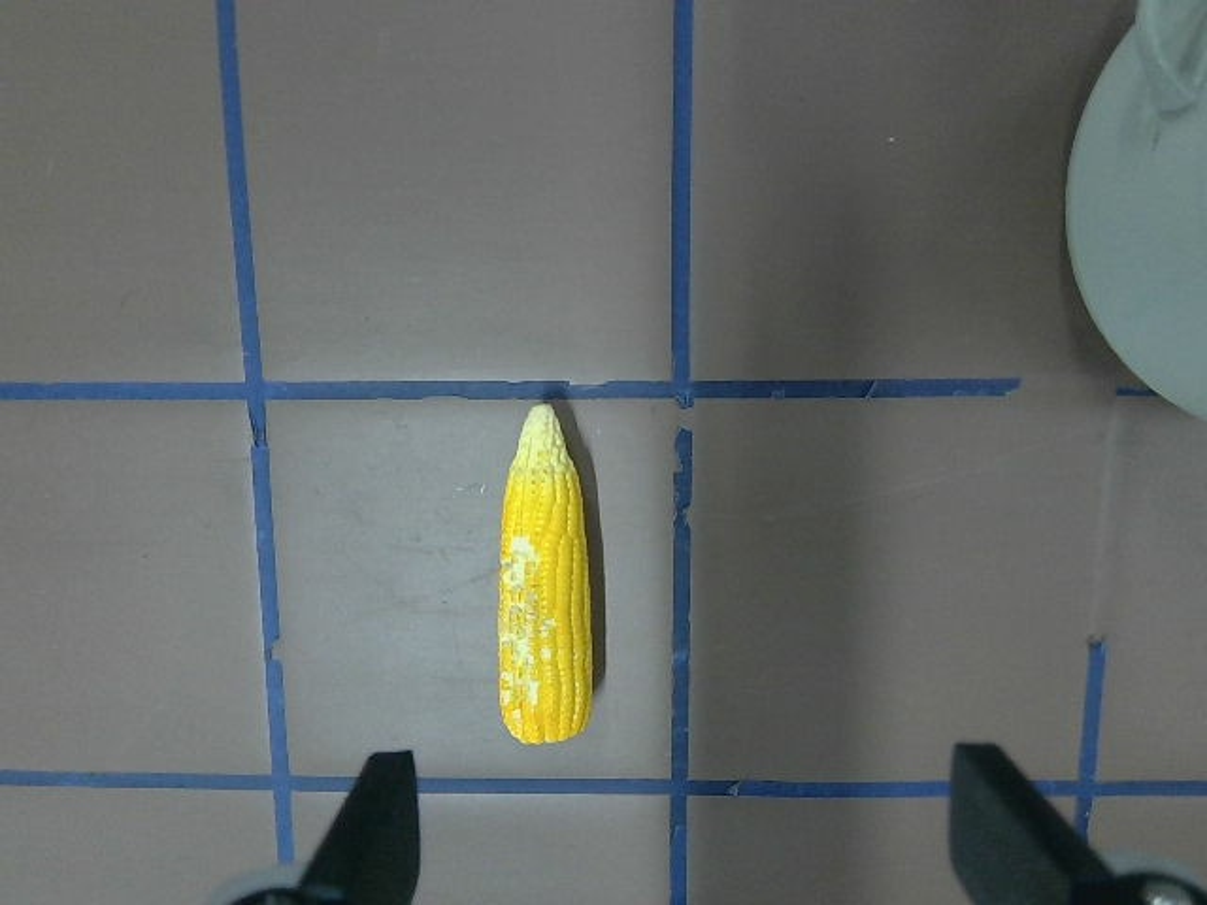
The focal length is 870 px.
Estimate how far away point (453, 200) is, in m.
0.467
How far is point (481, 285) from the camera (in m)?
0.474
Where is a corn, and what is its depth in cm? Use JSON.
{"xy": [542, 551], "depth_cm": 45.6}
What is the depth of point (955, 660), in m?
0.504
